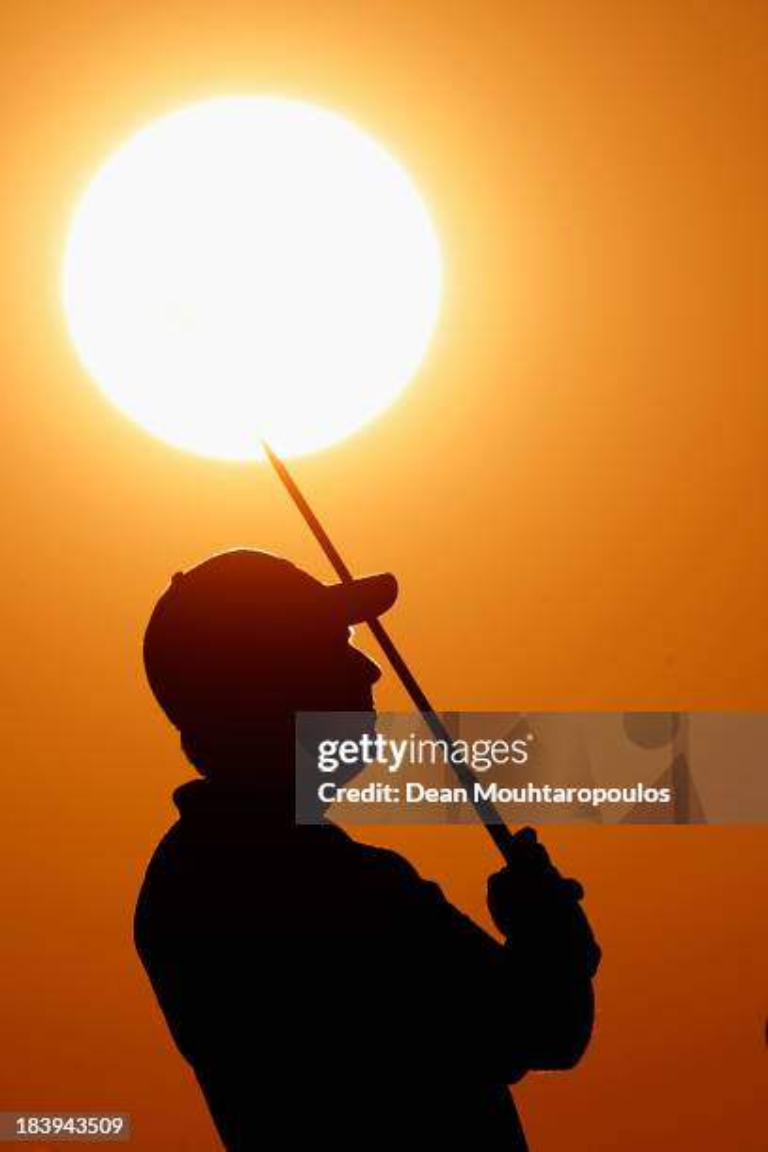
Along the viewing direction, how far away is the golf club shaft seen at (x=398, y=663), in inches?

Roughly 79.3 in from the viewpoint.

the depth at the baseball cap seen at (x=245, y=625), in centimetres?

207.1 cm.

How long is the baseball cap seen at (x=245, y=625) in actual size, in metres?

I'd put the baseball cap seen at (x=245, y=625) at 0.270 m.

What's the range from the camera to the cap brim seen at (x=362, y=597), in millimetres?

Depth: 2098 mm.

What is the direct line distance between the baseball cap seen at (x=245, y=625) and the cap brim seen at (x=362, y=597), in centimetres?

~12.7 cm

